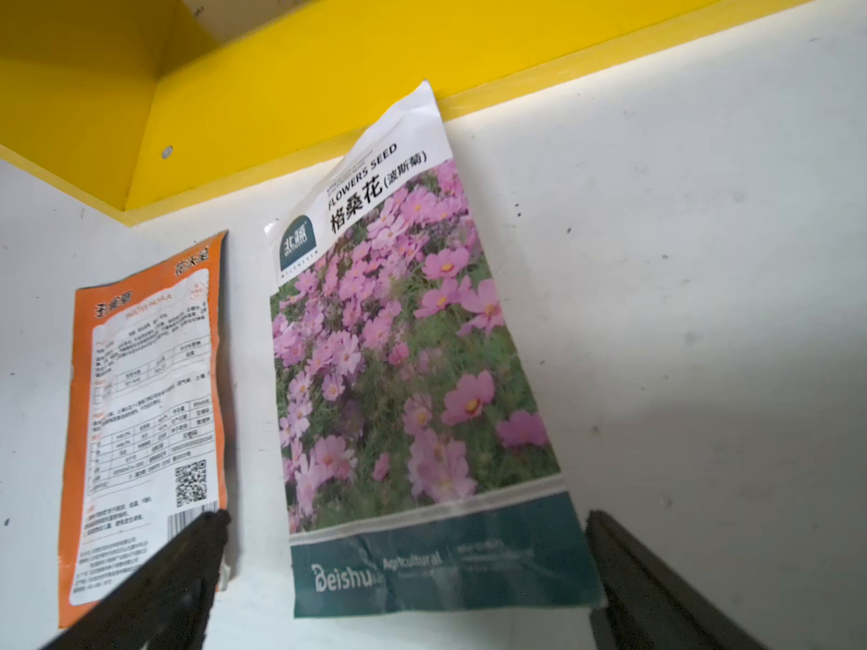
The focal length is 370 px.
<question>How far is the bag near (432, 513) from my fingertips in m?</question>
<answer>0.013</answer>
